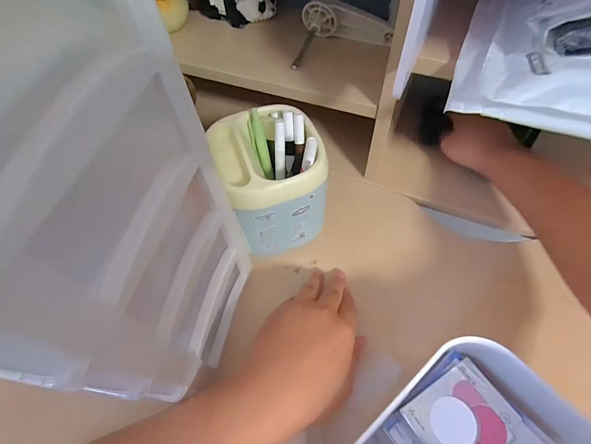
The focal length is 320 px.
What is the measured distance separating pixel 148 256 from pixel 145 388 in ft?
0.255

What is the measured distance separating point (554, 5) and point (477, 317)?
10.38 inches

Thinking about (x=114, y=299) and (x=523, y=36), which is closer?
(x=114, y=299)

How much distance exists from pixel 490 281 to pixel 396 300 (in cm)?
10.3

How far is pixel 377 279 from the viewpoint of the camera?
34.1cm

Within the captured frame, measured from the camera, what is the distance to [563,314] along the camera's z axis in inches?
11.92

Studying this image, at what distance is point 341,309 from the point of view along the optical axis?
274 millimetres

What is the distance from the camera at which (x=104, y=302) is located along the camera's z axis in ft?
0.441

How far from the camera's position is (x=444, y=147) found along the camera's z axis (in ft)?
1.289

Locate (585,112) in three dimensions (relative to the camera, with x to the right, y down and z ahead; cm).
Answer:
(18.4, -7.0, 20.2)

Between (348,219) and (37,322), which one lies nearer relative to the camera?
(37,322)

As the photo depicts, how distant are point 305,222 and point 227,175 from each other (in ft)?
0.285

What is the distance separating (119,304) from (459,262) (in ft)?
1.087

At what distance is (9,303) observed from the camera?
0.096 m

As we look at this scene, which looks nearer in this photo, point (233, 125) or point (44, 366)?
point (44, 366)

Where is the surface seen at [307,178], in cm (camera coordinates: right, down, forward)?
(1.0, -3.7, 26.5)

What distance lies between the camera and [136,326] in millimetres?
154

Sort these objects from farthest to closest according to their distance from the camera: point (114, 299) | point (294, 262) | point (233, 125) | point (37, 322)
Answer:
point (294, 262), point (233, 125), point (114, 299), point (37, 322)

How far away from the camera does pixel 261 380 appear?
0.214 meters

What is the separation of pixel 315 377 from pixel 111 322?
143 millimetres

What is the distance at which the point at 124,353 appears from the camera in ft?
0.494

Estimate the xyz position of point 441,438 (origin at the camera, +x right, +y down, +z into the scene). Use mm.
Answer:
(94, 140, 205)

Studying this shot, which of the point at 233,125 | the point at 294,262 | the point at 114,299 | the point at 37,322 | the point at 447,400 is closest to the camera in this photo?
the point at 37,322
